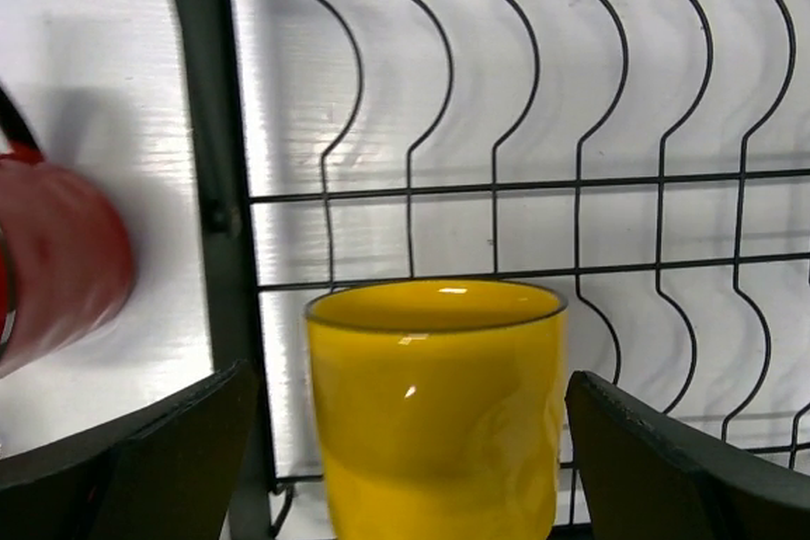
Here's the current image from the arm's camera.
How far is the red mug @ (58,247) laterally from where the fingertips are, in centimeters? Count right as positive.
-12.8
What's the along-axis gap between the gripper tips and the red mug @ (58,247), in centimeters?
5.9
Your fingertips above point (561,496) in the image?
yes
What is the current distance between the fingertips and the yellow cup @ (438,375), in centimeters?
0.8
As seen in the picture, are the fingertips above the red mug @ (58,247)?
no
